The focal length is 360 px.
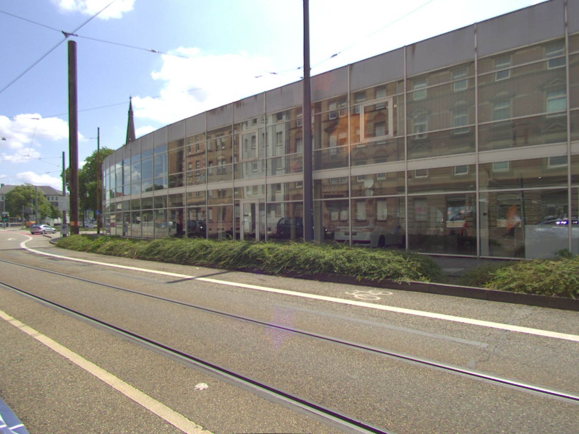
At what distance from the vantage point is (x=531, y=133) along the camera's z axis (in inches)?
409

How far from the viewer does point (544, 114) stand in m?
10.2

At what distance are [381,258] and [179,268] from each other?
242 inches

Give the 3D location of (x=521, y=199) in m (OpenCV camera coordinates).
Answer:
(6.51, -0.48, 10.46)

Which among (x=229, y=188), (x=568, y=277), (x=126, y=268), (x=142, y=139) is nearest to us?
(x=568, y=277)

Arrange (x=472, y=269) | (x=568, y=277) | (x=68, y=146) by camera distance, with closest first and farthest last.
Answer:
(x=568, y=277), (x=472, y=269), (x=68, y=146)

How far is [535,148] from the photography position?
1029 cm

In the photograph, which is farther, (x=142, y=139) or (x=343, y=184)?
(x=142, y=139)

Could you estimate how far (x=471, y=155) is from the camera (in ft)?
37.0

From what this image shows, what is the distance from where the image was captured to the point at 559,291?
20.0ft

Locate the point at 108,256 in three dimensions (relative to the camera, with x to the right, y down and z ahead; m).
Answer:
(-7.82, 1.68, 15.28)

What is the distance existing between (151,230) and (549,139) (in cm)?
2284

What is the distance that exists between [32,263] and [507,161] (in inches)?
639

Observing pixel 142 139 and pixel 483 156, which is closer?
pixel 483 156

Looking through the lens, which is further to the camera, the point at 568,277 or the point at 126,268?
the point at 126,268

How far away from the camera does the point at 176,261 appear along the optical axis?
1231 centimetres

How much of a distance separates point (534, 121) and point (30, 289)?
1338 cm

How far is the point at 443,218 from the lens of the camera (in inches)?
1235

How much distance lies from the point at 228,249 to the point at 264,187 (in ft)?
22.5

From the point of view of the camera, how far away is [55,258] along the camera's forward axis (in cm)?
1449

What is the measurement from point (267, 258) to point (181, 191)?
12.4 meters

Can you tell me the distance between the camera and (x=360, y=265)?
324 inches

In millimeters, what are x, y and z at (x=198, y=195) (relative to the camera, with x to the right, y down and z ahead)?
(-5553, -1242, 21645)
